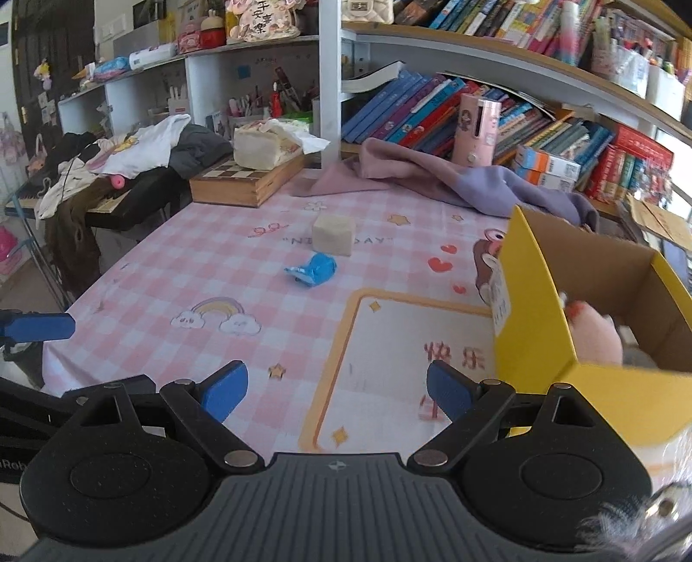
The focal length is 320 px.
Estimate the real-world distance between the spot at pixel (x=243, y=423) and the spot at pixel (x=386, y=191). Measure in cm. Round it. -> The direct distance between the spot at pixel (x=243, y=423) and the spot at pixel (x=386, y=191) works out to 49 centimeters.
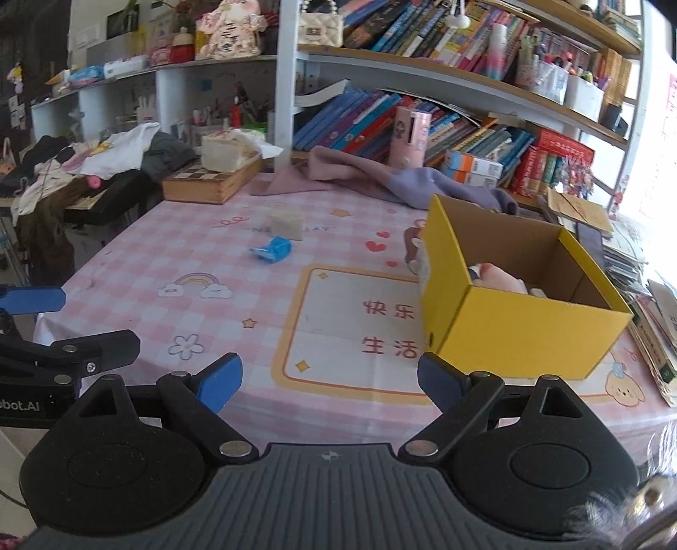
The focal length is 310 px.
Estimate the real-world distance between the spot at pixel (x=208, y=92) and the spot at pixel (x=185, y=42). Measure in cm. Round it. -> The direct distance between the spot at pixel (x=208, y=92) and the spot at pixel (x=185, y=42) works out to 29 centimeters.
